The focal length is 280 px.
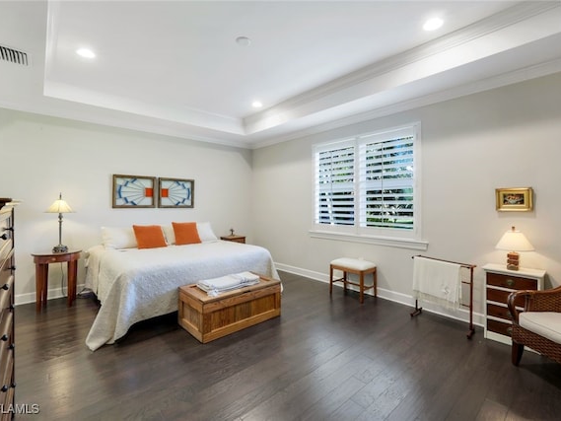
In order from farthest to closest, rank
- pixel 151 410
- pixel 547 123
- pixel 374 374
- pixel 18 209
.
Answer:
1. pixel 18 209
2. pixel 547 123
3. pixel 374 374
4. pixel 151 410

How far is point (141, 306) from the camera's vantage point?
2804mm

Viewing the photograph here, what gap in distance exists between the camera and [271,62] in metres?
3.03

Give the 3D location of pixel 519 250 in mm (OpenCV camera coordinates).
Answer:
(2176, 368, 2480)

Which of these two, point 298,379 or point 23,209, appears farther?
point 23,209

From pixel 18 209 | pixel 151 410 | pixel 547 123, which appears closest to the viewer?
pixel 151 410

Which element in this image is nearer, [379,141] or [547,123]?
[547,123]

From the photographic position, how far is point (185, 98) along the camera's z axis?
4.03 m

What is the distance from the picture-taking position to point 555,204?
2.52 m

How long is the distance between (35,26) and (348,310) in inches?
154

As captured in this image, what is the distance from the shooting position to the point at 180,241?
4.37m

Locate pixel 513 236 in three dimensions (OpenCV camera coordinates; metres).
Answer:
(2.17, 0.24, 2.54)

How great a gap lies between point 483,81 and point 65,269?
5.69 metres

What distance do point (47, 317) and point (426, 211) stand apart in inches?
180

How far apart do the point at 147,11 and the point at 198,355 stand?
9.45ft

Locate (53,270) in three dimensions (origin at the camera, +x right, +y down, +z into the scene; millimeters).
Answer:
(-3109, 827, 3902)

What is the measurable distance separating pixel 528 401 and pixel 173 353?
8.77 ft

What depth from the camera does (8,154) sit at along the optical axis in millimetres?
3600

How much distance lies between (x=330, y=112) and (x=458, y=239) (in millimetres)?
2276

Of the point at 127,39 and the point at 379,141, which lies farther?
the point at 379,141

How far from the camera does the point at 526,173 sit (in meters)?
2.67

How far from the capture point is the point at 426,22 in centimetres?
235

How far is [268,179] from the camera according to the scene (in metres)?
5.64
